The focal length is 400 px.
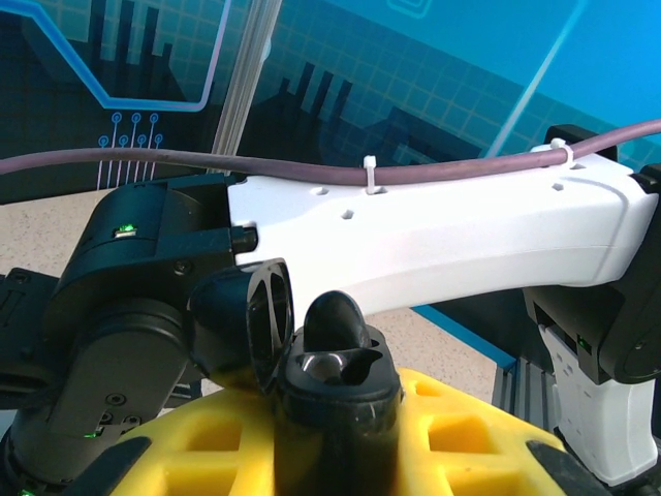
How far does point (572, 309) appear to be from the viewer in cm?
22.4

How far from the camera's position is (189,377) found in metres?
0.151

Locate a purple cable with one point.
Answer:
(310, 171)

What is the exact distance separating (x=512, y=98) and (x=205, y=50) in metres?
0.538

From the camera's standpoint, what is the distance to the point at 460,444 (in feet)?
0.220

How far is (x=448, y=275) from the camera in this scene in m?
0.172

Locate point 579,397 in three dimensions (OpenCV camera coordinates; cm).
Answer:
(18.6, 11.2, 29.7)

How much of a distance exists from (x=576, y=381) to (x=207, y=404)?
0.980 ft

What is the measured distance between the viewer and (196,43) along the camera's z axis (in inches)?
27.41

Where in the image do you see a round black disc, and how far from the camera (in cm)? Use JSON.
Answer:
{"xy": [264, 323], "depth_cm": 7.0}

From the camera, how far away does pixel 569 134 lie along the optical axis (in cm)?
21.0

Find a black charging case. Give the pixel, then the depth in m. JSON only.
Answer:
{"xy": [336, 398], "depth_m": 0.057}

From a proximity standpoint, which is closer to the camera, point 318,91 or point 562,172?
point 562,172

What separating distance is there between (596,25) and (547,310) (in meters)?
0.539

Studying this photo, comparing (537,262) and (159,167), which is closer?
(537,262)

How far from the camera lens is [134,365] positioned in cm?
12.8

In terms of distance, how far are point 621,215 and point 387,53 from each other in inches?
24.73

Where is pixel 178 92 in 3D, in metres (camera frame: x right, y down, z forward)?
(-0.274, -0.278, 0.718)

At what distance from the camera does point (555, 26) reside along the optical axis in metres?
0.591

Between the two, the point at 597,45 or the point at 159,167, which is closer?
the point at 597,45
